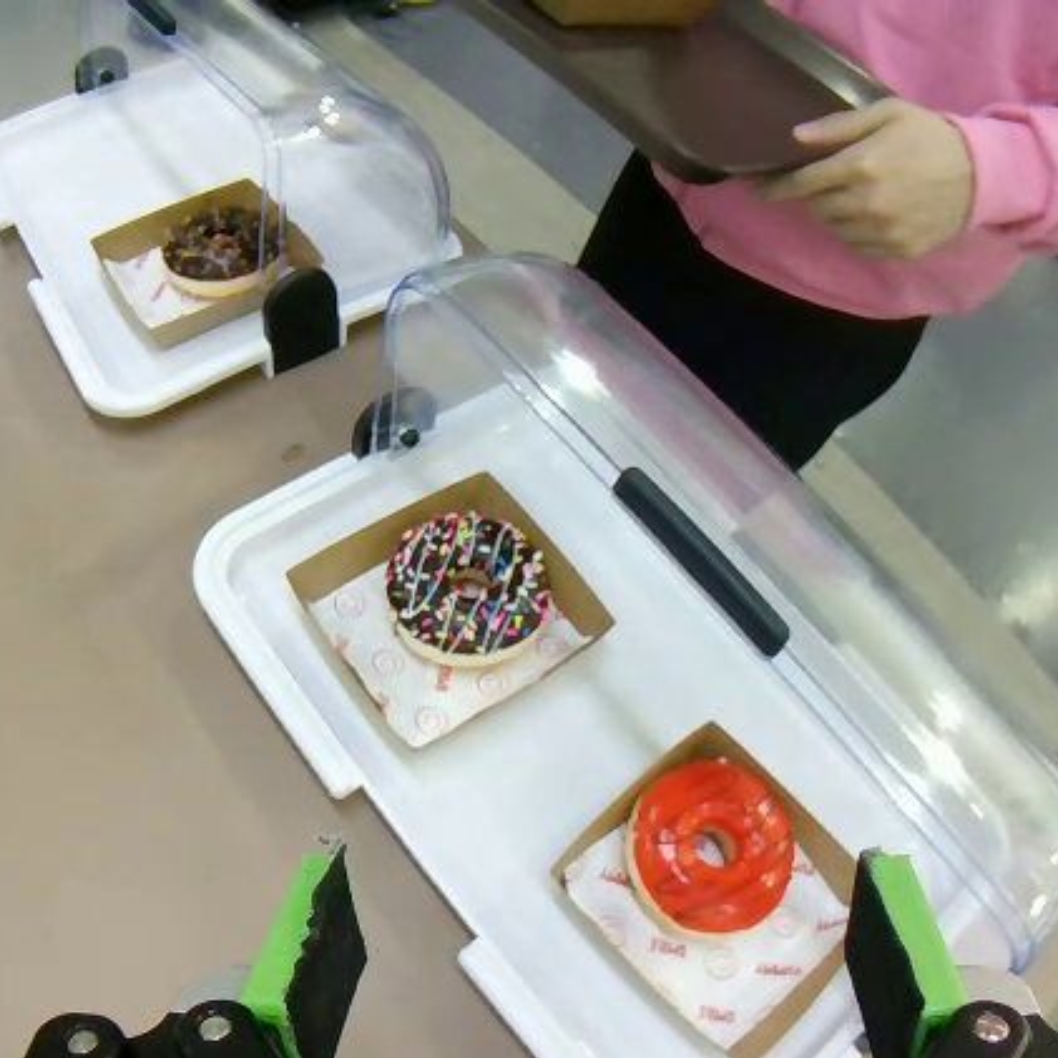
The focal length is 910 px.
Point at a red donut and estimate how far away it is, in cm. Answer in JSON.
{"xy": [719, 890], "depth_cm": 45.3}
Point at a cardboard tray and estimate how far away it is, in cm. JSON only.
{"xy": [709, 742], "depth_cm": 49.6}
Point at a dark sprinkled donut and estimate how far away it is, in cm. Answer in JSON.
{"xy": [217, 239], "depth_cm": 61.0}
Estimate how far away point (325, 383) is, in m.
0.598
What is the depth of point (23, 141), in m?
0.664
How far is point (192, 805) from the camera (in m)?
0.448
